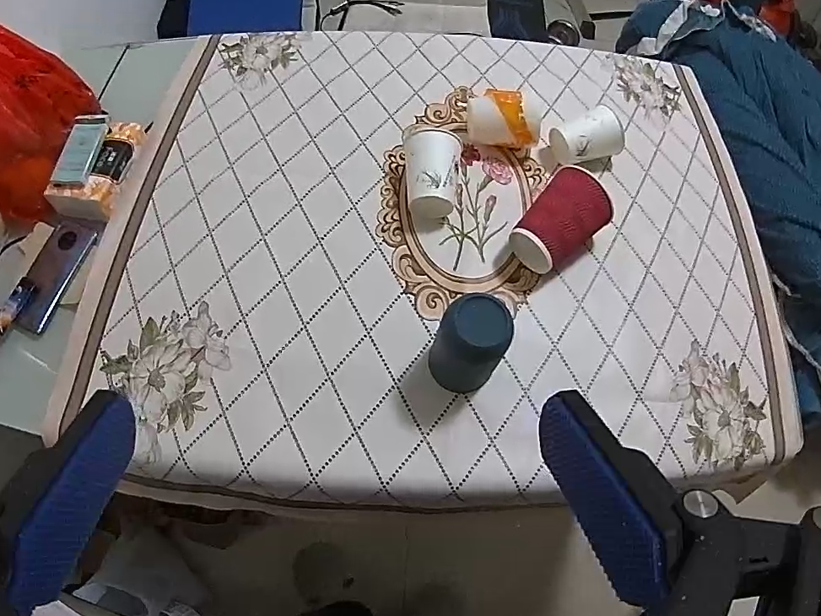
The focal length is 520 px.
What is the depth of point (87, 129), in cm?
62.3
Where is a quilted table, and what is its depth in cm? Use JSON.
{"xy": [298, 263], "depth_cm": 58.0}
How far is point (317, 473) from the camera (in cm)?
45.4
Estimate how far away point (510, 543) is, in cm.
97.9
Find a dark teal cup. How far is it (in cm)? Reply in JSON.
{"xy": [471, 343], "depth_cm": 41.0}
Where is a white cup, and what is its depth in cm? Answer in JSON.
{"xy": [430, 172], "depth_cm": 56.5}
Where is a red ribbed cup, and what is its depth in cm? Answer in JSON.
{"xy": [561, 218], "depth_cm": 51.1}
